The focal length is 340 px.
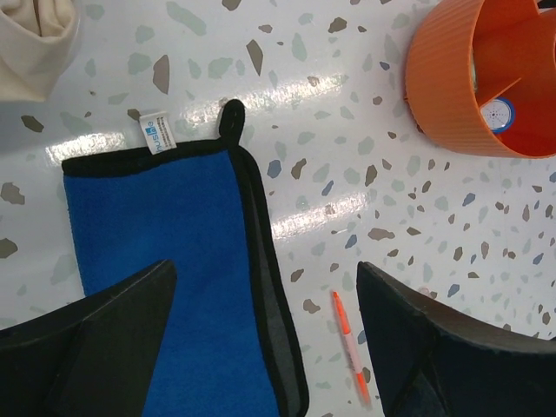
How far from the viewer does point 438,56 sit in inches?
10.21

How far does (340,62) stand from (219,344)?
0.265 m

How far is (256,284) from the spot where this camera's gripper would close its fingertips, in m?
0.149

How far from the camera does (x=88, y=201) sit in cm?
22.1

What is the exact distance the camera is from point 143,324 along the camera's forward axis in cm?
11.2

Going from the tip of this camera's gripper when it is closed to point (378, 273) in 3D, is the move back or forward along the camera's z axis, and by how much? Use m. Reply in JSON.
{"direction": "back", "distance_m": 0.026}

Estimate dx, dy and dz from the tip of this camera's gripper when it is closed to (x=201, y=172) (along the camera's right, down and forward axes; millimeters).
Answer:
(-54, -54, 111)

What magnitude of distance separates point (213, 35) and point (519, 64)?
227 millimetres

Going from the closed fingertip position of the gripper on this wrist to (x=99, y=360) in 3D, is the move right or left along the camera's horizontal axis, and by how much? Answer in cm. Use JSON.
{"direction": "left", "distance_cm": 3.8}

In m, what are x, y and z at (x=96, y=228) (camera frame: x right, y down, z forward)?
(-0.127, 0.012, 0.229)

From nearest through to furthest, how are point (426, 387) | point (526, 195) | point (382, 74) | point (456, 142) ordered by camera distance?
point (426, 387) < point (456, 142) < point (382, 74) < point (526, 195)

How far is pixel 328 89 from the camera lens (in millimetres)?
293

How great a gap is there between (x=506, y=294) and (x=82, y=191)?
0.460 metres

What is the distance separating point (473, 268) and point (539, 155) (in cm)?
16.3

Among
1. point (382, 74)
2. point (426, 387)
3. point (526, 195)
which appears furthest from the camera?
point (526, 195)

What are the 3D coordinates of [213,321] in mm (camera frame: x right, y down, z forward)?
(-59, 93, 283)

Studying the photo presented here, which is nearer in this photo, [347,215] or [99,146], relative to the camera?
[99,146]

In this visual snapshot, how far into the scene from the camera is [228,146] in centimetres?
26.1

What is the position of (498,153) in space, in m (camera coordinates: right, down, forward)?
(0.170, -0.046, 0.266)

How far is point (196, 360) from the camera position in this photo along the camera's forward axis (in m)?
0.284

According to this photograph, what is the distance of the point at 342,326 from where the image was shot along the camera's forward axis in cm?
33.1

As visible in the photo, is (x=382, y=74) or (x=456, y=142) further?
(x=382, y=74)

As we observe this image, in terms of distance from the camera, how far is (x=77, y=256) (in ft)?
0.764

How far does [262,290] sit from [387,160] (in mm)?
169

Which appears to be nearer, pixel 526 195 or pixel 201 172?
pixel 201 172

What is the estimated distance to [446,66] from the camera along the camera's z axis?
0.823 ft

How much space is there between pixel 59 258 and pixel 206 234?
0.350ft
